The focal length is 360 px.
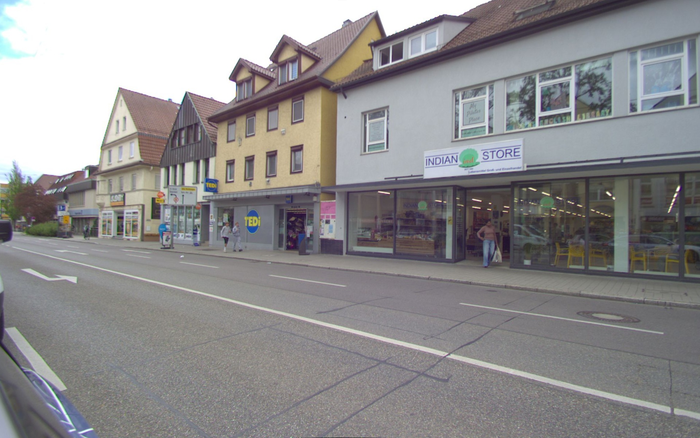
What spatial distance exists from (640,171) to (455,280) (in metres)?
6.17

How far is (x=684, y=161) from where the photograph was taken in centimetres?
891

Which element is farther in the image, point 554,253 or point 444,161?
point 554,253

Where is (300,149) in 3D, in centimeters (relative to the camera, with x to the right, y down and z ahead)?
(-241, -361, 1972)

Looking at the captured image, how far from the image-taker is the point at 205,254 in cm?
1925

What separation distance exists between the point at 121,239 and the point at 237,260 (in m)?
26.5

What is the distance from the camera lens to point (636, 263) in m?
10.5

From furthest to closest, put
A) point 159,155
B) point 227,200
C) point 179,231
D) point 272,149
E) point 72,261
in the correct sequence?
point 159,155 → point 179,231 → point 227,200 → point 272,149 → point 72,261

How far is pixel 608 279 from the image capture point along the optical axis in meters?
9.97

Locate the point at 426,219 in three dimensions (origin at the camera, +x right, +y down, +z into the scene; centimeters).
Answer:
(514, 9, 2272)

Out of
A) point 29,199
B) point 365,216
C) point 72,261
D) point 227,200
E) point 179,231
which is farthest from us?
point 29,199

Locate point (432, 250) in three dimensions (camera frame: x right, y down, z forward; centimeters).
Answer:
(370, 135, 1536)

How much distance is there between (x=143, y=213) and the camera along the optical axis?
33793mm

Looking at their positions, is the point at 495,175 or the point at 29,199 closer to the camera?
the point at 495,175

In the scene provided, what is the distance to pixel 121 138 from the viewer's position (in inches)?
1491

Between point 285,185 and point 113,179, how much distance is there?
28613mm

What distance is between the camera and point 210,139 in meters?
26.0

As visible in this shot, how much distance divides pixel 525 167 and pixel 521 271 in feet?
10.6

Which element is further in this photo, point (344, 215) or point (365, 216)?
point (365, 216)

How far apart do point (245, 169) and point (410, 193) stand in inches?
458

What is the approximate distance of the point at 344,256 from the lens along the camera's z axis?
683 inches

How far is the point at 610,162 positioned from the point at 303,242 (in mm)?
12681

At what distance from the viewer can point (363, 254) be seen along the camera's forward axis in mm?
16792
